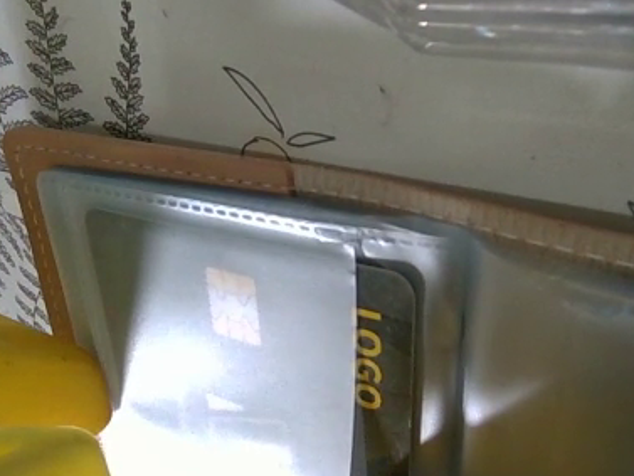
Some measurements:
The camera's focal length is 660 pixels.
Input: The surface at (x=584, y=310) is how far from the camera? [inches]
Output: Close to 3 inches.
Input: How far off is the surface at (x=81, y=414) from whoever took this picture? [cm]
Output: I'd estimate 12 centimetres.
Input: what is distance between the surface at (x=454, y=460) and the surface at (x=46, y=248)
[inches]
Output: Around 3 inches.
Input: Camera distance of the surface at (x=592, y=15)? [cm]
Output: It's about 6 centimetres away.
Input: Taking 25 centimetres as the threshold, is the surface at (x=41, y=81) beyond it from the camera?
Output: No
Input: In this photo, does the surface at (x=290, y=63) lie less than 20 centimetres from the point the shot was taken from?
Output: Yes
